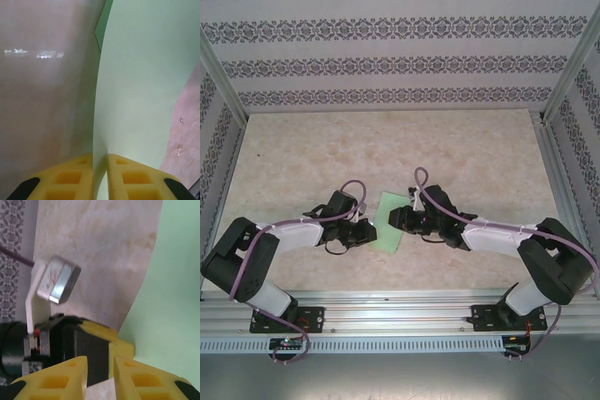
> Which sits further from the lens, point column 6, row 49 or point column 106, row 127?
Point column 106, row 127
> Which object, point column 125, row 59 or point column 54, row 77, has more distance to the camera?
Point column 125, row 59
> How far is point column 11, row 84 located from point column 106, row 127?
57 millimetres
